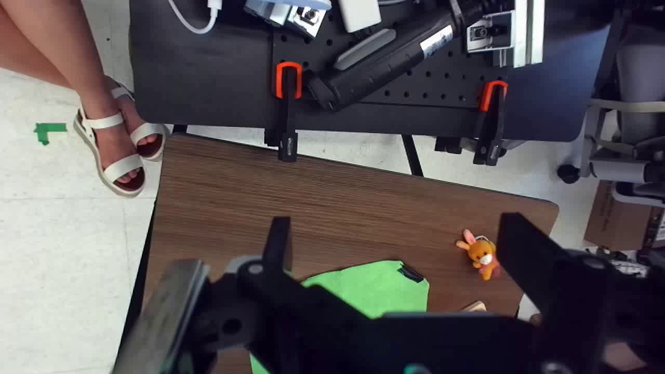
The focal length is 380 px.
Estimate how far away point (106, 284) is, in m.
1.30
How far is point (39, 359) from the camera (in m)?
1.32
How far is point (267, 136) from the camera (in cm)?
50.2
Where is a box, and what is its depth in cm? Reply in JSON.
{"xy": [626, 225], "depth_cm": 154.7}
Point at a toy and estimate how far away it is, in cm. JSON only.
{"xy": [481, 248], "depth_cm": 62.5}
